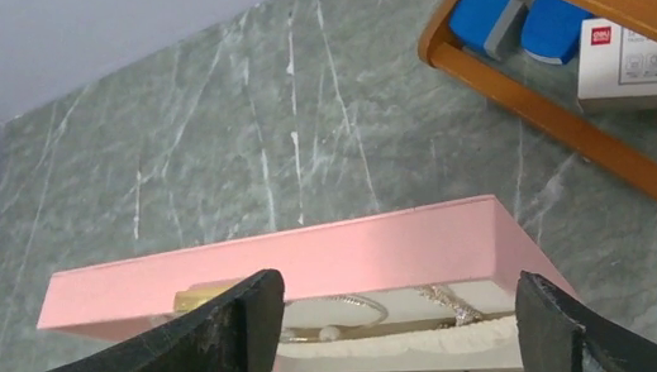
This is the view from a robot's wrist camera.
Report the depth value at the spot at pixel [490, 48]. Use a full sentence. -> Seen from the camera, the spot at pixel [490, 48] lies at a depth of 402 millimeters.
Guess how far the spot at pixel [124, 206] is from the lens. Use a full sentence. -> Looking through the camera, the spot at pixel [124, 206] is about 670 millimeters away.
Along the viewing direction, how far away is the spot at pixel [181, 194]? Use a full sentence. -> The spot at pixel [181, 194] appears at a camera distance of 620 millimeters.
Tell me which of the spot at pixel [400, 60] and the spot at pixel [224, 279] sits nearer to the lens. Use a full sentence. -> Of the spot at pixel [400, 60] and the spot at pixel [224, 279], nearest the camera position is the spot at pixel [224, 279].
